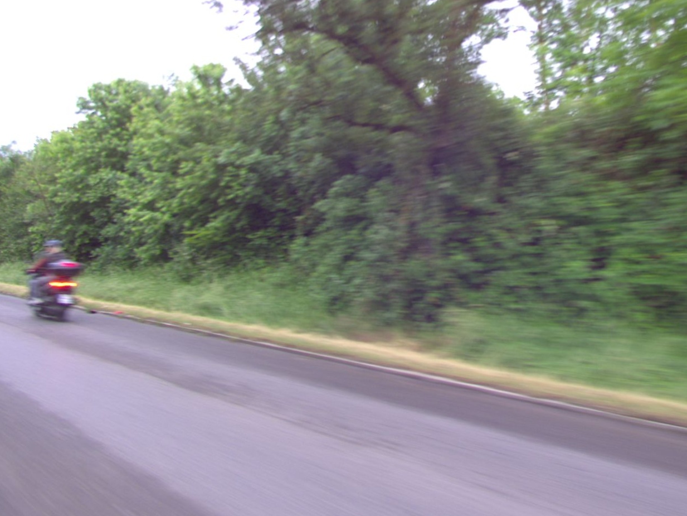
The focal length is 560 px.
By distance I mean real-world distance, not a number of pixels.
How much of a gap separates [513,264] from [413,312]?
2.35m

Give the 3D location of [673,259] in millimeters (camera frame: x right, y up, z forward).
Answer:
(5296, -29, 8402)

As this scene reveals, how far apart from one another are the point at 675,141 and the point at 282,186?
1089 cm

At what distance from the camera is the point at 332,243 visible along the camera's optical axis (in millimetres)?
14917

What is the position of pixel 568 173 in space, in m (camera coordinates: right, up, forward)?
(4.30, 1.56, 10.17)

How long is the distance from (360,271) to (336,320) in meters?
2.30

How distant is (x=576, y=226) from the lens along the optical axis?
9.86m

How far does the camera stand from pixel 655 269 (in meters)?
8.45

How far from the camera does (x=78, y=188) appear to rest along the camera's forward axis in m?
27.2

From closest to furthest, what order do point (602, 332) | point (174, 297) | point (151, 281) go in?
point (602, 332) < point (174, 297) < point (151, 281)

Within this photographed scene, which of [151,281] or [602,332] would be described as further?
[151,281]

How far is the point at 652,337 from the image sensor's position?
316 inches

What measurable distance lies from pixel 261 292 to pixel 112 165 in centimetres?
1468

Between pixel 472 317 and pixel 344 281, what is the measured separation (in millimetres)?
4325

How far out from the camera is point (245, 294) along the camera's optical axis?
15088mm

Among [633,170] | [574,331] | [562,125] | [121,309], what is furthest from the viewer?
[121,309]

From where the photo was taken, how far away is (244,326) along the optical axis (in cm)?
1324

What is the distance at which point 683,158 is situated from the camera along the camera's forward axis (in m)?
9.99

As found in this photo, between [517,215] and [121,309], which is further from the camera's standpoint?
[121,309]

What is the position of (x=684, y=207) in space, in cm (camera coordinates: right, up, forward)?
(534, 76, 815)

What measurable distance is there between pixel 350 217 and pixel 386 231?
2.96m

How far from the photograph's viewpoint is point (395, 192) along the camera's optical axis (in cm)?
1321

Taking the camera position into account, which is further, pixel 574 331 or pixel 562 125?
pixel 562 125
